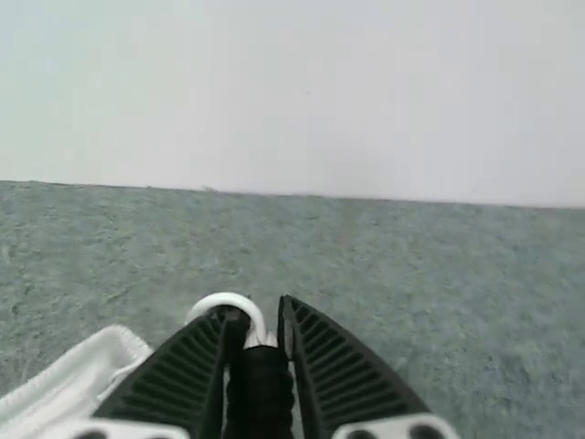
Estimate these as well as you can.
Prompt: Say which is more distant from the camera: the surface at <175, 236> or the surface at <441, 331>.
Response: The surface at <175, 236>.

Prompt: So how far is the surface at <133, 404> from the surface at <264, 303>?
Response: 28.2 cm.

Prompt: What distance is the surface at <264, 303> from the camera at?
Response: 36.2 cm.

